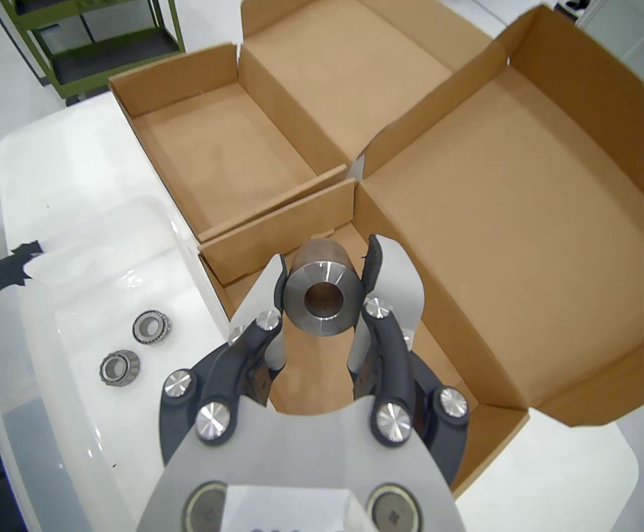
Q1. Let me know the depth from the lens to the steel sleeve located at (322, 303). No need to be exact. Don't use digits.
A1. Eleven centimetres

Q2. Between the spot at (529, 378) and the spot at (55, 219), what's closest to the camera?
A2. The spot at (529, 378)

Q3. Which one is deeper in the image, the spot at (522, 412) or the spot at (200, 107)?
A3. The spot at (200, 107)

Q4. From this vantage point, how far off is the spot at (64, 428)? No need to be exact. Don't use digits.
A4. Twenty-three centimetres

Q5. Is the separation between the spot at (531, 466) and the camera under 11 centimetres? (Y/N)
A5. N

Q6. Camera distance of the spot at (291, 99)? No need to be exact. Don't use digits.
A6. Thirty-five centimetres

